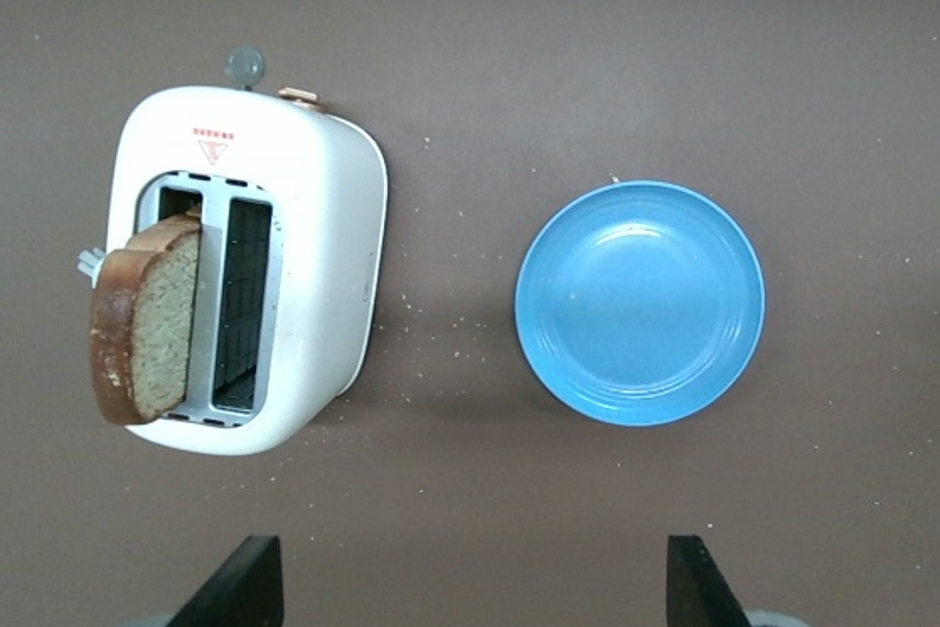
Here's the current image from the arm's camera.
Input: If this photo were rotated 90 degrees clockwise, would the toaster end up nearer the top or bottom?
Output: top
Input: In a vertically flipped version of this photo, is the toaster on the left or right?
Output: left
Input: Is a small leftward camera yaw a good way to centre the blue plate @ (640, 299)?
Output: no
